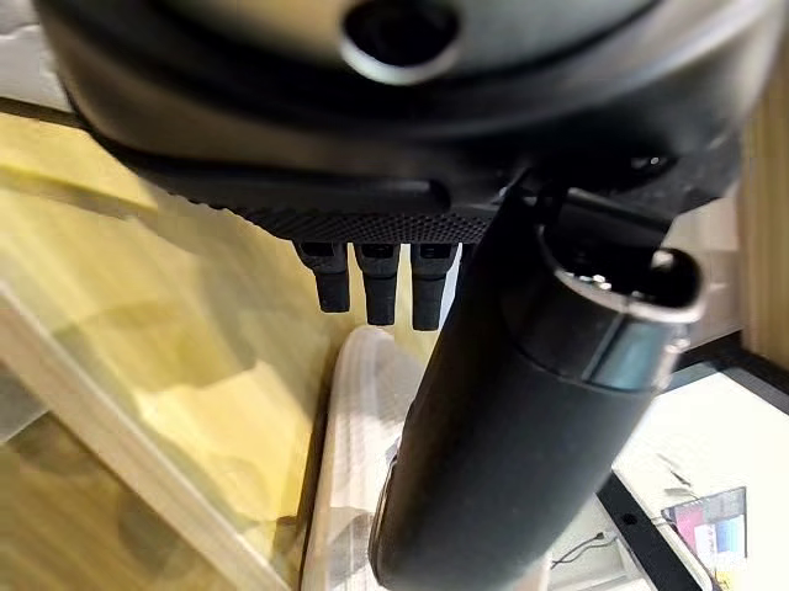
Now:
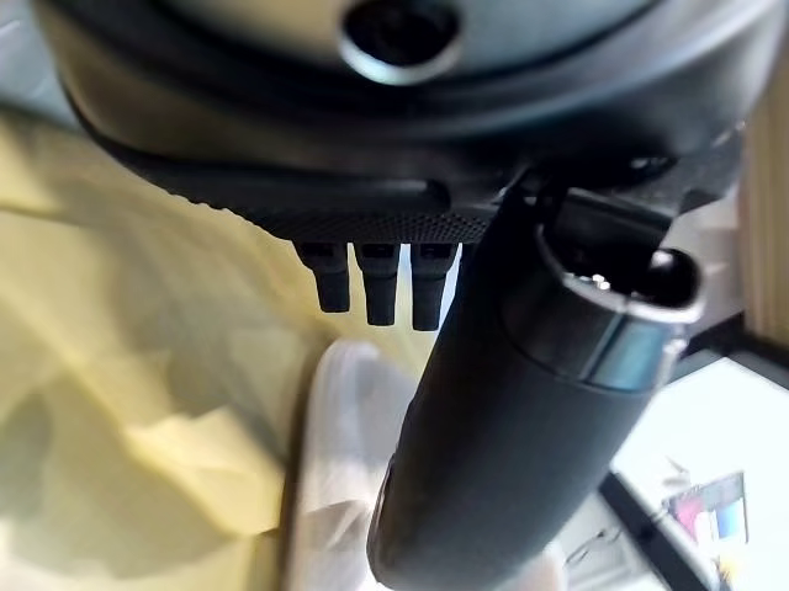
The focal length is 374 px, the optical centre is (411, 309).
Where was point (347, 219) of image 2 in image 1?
on the gripper
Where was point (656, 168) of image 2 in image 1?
on the gripper
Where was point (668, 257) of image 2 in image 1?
on the gripper
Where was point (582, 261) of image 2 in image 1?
on the gripper
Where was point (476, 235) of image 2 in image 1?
on the gripper
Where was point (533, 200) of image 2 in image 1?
on the gripper
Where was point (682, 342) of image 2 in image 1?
on the gripper
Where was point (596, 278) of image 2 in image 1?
on the gripper
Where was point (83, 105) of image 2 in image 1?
on the gripper
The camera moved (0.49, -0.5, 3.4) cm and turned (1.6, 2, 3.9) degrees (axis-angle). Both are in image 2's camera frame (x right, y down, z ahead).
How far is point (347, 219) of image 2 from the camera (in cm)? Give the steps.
Match in image 1: it moves with the camera, so can't triangulate
Depth ≈ 7.5 cm
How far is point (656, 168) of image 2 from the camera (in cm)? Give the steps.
Match in image 1: it moves with the camera, so can't triangulate
Depth ≈ 4.8 cm
